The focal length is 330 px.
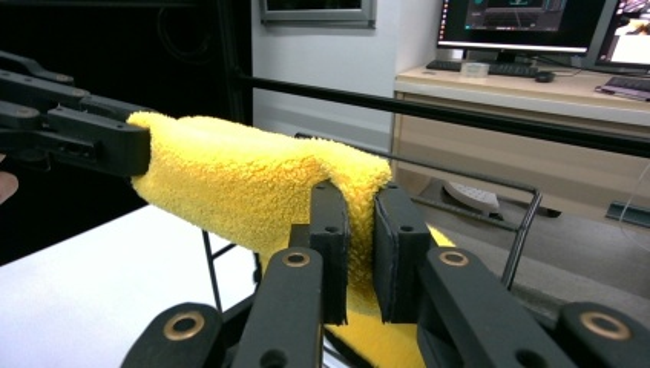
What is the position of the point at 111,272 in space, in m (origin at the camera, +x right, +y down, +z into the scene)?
(-0.334, 0.139, 0.518)

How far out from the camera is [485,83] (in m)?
1.236

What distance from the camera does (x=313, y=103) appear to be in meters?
1.699

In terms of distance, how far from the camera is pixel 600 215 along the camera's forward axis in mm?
1147

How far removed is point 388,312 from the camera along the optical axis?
0.260 ft

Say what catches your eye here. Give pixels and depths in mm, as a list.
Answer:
- dark frame bar (460, 115): 977 mm
- cloth (244, 177): 118 mm

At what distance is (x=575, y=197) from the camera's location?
1.172 m

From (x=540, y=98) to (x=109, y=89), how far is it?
62.84 inches

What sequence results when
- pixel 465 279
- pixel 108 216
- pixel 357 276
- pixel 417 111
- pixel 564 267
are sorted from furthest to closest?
1. pixel 108 216
2. pixel 564 267
3. pixel 417 111
4. pixel 357 276
5. pixel 465 279

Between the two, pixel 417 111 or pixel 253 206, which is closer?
pixel 253 206

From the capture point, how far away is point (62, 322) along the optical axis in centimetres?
43.2

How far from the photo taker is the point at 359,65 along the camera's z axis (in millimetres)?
1446

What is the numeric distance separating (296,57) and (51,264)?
53.67 inches

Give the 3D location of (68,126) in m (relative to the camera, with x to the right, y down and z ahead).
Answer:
(-0.109, -0.024, 0.141)

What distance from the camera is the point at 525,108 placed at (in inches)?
44.25

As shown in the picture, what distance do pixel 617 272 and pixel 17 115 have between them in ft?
6.214

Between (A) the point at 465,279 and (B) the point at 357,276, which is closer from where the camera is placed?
(A) the point at 465,279

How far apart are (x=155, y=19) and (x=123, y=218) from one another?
1.093 meters
